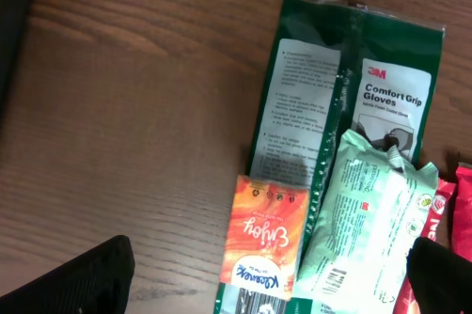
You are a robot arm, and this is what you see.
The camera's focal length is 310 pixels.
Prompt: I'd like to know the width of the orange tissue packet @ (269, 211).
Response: Roughly 5.0 cm

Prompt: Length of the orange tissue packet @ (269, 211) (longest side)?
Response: Roughly 7.4 cm

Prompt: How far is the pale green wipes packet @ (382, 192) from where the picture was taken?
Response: Roughly 21.4 cm

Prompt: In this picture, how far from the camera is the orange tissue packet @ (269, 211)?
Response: Roughly 20.4 cm

